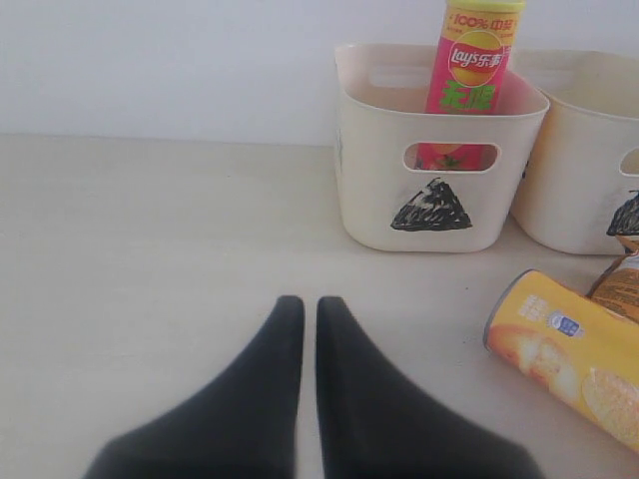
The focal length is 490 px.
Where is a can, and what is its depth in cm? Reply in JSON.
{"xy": [577, 348], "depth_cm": 29.5}
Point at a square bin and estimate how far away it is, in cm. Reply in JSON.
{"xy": [400, 207], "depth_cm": 42.4}
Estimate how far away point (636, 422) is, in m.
0.27
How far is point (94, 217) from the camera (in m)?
0.48
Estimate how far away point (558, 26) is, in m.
0.59
